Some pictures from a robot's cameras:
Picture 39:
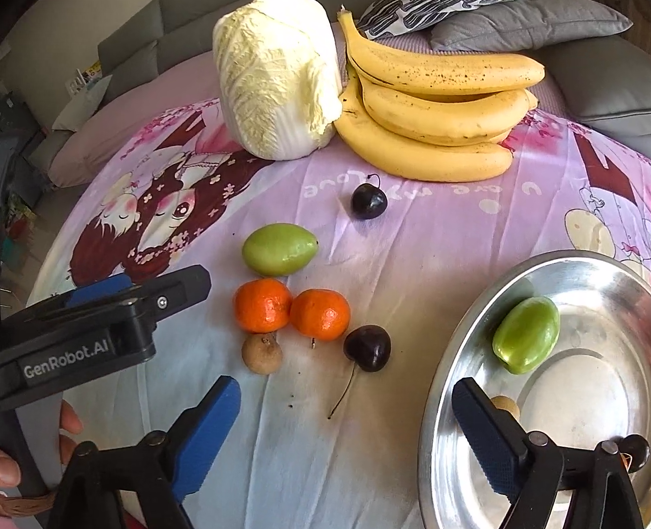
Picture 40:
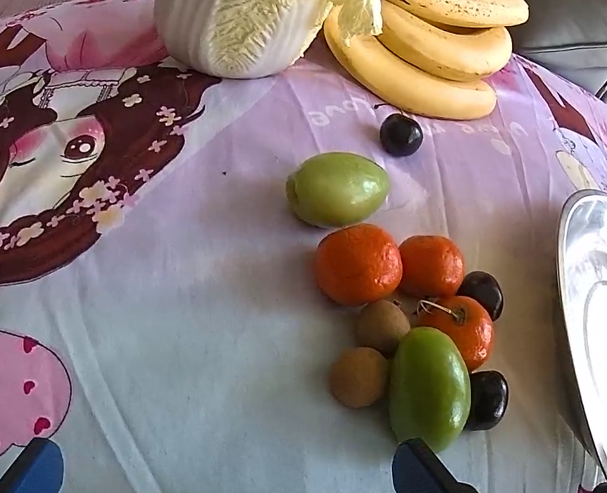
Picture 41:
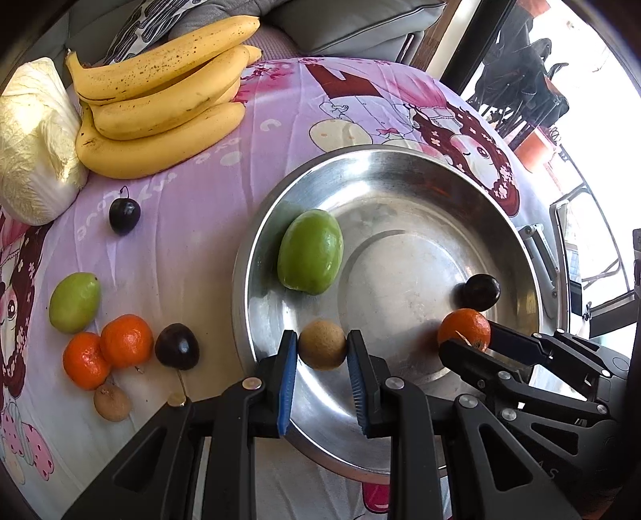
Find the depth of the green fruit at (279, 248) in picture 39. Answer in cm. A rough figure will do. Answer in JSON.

{"result_cm": 19}

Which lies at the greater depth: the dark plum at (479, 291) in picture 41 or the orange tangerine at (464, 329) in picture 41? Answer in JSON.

{"result": "dark plum"}

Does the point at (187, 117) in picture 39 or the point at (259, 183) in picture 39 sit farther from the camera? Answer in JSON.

{"result": "point at (187, 117) in picture 39"}

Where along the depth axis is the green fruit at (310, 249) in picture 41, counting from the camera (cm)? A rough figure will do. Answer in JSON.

{"result_cm": 13}

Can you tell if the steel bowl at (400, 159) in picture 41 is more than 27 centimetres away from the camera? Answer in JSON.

{"result": false}

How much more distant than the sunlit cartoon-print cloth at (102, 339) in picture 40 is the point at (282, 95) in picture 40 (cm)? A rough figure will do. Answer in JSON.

{"result_cm": 10}

